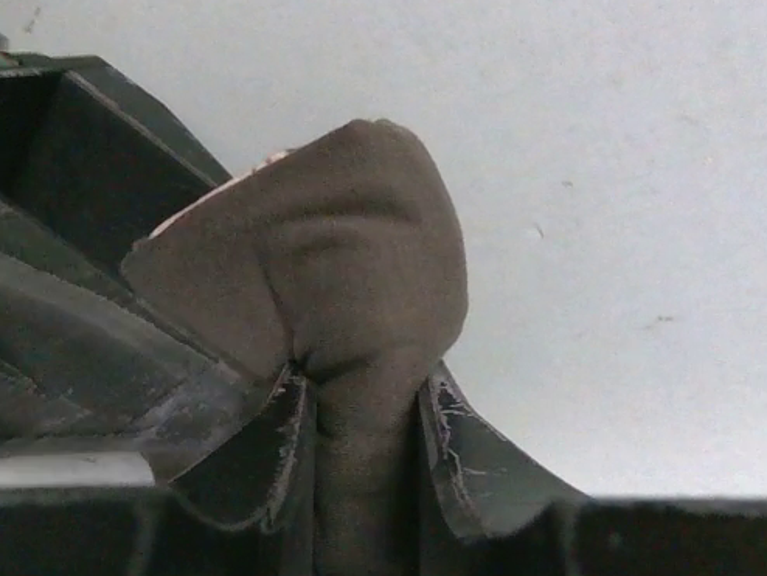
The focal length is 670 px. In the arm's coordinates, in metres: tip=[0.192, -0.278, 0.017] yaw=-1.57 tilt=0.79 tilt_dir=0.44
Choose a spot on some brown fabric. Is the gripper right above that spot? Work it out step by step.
Brown fabric: at (303, 269)
Where the gripper would land: (394, 363)
Gap right in the image ≈ -0.004 m
Gap up in the image ≈ 0.026 m
Image right, in the arm's axes = (cos(yaw), sin(yaw)) = (cos(-1.57), sin(-1.57)) = (0.001, -1.000)
Image up, in the arm's axes = (-sin(yaw), cos(yaw)) = (1.000, 0.001)
Move = gap right × image right + gap up × image up = -0.004 × (0.001, -1.000) + 0.026 × (1.000, 0.001) = (0.026, 0.004) m
Goal = tip + move = (0.192, -0.278) + (0.026, 0.004) = (0.218, -0.274) m
Distance to move = √(0.026² + 0.004²) = 0.026 m
Lined up (within 0.02 m)? 0.026 ≥ 0.02, so no
